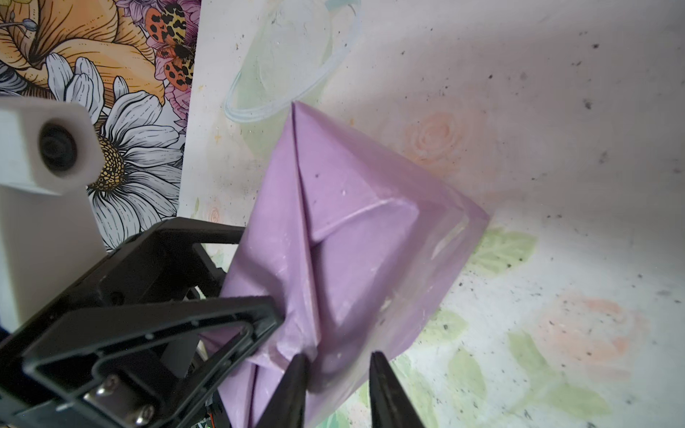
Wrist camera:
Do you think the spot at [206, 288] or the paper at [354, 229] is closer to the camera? Looks like the paper at [354, 229].
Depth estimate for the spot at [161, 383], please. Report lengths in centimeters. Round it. 10cm, roughly.
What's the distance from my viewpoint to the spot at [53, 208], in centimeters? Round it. Looks like 11cm.
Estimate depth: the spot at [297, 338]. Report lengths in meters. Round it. I'd estimate 0.09m.
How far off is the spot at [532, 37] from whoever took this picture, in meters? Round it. The spot at [532, 37] sits about 0.17m away.
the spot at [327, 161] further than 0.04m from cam yes
